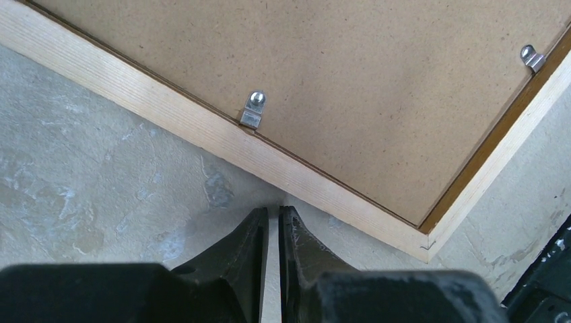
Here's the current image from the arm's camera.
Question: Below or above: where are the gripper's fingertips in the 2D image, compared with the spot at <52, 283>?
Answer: Above.

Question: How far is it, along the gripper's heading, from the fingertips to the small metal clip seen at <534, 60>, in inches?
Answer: 2.3 in.

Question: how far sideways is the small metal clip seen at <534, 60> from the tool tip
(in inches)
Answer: Right 5.3 in.

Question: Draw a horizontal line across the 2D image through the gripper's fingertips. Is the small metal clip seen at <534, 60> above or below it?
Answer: Above.

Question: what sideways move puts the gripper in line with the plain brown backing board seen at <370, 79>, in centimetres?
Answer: Right 4.4 cm.

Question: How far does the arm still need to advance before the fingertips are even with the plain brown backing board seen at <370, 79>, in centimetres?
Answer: 3.6 cm.

